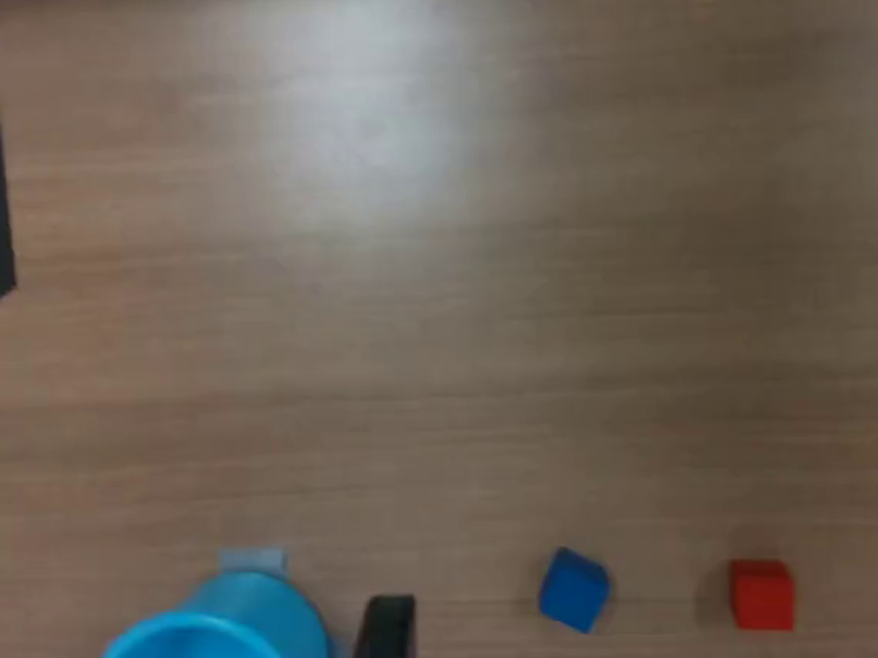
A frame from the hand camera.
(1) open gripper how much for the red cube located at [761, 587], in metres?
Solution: roughly 0.028 metres
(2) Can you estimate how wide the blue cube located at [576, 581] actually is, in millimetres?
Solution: roughly 29 millimetres
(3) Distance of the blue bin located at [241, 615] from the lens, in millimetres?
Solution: roughly 419 millimetres
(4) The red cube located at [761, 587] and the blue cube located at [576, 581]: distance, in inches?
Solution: roughly 3.3 inches
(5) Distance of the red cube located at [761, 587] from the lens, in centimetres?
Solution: roughly 43.9 centimetres
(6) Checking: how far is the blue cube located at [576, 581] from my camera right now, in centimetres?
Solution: roughly 44.5 centimetres
